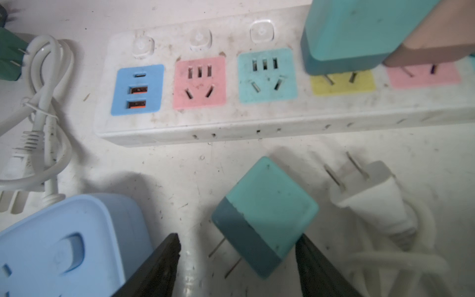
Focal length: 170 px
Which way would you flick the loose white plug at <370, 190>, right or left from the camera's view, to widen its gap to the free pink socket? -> Right.
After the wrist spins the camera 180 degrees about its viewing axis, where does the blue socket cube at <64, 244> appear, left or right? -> Right.
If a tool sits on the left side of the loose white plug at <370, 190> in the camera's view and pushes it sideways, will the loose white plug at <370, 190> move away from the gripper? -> Yes.
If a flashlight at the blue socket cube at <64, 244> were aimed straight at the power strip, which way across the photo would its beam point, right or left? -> Right.
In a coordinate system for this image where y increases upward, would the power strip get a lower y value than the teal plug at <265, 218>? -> No.
